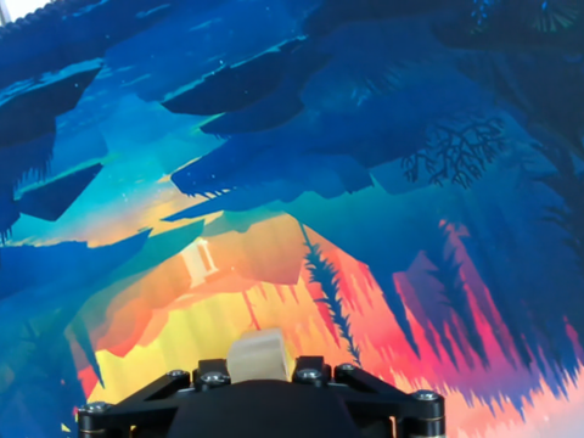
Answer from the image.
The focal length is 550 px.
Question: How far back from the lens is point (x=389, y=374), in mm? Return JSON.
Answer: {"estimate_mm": 405}

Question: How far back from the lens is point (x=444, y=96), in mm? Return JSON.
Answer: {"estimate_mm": 413}

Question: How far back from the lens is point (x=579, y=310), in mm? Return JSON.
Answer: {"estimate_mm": 414}

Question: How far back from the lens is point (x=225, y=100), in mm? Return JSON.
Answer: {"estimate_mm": 404}

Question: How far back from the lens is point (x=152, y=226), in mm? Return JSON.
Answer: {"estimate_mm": 399}

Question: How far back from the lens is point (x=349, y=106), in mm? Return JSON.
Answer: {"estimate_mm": 409}

